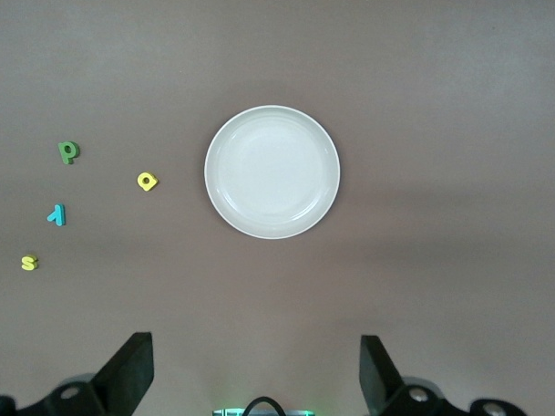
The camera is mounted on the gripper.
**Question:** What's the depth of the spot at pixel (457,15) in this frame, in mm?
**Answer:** Depth: 481 mm.

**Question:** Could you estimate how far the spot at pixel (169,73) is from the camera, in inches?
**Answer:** Roughly 19.9 in from the viewpoint.

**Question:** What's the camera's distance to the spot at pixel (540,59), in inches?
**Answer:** The camera is 19.5 in from the spot at pixel (540,59).

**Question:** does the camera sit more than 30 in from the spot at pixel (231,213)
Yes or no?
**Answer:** No.

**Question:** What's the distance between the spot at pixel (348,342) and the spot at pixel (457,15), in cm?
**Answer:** I get 53.8 cm.

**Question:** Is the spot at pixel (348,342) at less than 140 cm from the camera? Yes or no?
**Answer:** Yes.

